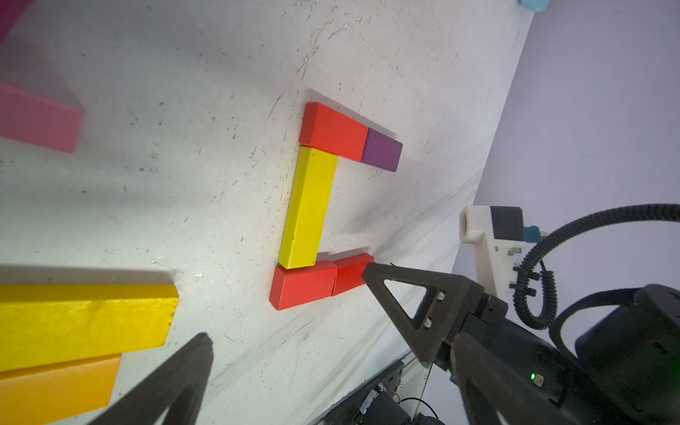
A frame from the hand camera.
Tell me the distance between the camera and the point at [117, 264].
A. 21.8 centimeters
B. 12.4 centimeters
B
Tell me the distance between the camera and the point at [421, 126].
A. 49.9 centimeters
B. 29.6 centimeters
B
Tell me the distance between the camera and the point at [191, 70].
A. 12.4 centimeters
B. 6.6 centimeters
A
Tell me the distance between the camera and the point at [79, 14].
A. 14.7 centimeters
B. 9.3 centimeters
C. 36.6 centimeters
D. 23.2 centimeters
B
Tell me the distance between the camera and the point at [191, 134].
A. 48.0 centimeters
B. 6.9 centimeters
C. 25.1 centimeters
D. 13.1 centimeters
D
